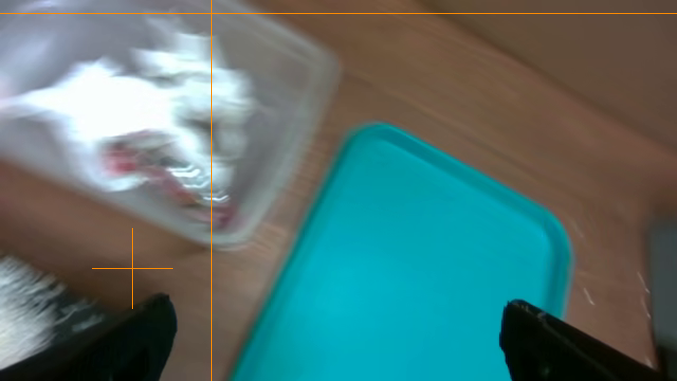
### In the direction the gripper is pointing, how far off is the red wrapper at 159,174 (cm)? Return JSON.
{"answer_cm": 19.8}

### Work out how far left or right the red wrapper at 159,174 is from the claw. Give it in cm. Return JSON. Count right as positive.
{"right_cm": -15.4}

